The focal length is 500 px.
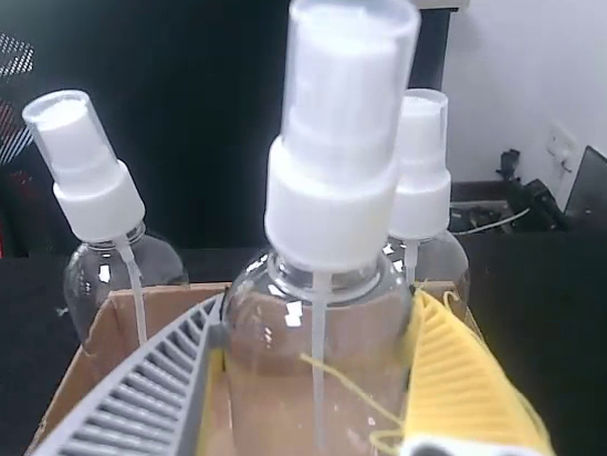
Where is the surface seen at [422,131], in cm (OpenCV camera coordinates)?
(3.2, -2.6, 13.6)

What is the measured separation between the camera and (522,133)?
1.639 m

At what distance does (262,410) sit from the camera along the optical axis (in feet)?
0.374

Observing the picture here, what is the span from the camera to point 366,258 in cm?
9.5

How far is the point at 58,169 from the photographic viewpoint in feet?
0.459

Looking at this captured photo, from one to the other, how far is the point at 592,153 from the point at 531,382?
1.254 metres

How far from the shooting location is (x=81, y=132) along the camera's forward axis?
0.450ft

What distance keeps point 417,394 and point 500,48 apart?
1640 mm

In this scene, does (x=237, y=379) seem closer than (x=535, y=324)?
Yes

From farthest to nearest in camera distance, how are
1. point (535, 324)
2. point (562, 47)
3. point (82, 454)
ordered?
1. point (562, 47)
2. point (535, 324)
3. point (82, 454)

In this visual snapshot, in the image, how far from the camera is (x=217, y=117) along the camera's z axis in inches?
17.30

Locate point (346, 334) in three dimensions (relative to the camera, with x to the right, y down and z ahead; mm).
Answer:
(9, 22, 104)

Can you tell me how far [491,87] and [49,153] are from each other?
1655mm

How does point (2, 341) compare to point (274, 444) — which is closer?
point (274, 444)

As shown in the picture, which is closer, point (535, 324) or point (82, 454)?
point (82, 454)

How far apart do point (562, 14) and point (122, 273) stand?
5.093ft

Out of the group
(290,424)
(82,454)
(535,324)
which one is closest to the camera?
(82,454)

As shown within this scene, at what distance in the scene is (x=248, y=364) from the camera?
0.363 ft

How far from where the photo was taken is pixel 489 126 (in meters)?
1.660

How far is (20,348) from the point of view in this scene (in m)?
0.268

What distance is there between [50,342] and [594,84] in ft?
4.551

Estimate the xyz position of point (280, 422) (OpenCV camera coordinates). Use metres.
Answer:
(-0.005, 0.044, 0.114)

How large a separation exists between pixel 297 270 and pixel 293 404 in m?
0.032
